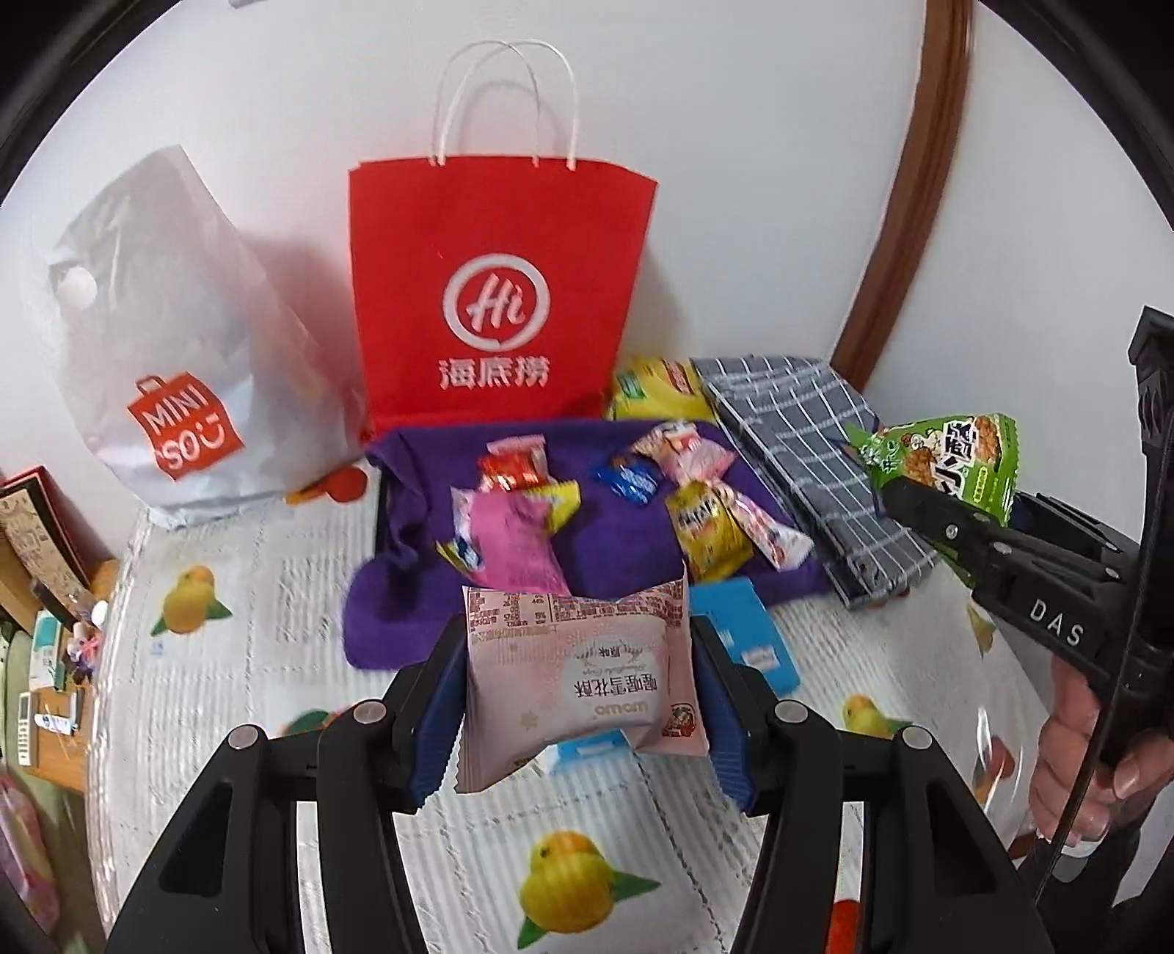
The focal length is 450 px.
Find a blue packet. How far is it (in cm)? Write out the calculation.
Position in the image: (629, 475)
Edge pixels: (606, 462), (657, 490)
Size in the image = √((657 - 606)² + (490 - 462)²) = 58 px
True size ≈ 5.4 cm
Depth = focal length · true size / size in the image = 450 · 5.4 / 58 = 41.9 cm
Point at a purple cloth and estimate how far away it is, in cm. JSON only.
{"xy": [617, 548], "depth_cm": 36.7}
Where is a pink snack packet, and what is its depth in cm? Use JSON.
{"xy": [556, 667], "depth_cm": 9.6}
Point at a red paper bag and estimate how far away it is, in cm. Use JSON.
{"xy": [495, 269], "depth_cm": 30.7}
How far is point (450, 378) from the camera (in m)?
0.369
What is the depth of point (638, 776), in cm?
24.1
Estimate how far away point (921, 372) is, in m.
0.515
